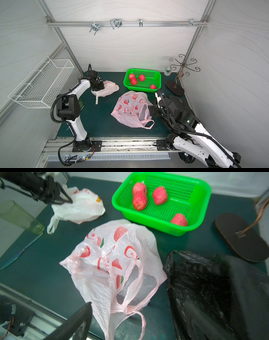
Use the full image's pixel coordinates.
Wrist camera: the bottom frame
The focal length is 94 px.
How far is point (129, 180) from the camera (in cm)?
45.3
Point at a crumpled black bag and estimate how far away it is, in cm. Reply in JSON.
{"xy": [204, 288], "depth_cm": 31.4}
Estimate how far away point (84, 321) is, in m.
0.08
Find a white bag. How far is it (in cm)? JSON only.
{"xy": [81, 208], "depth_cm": 43.4}
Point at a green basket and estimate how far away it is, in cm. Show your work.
Pixel: (204, 193)
Endpoints: (118, 188), (205, 212)
Size in pixels = √((205 − 118)² + (212 − 188)²) = 90 px
Physical size ≈ 36.9 cm
Depth = focal length × physical size ÷ size in pixels = 94 × 36.9 ÷ 90 = 38.5 cm
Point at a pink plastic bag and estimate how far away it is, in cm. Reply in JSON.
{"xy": [109, 259], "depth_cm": 29.1}
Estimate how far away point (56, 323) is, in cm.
33.4
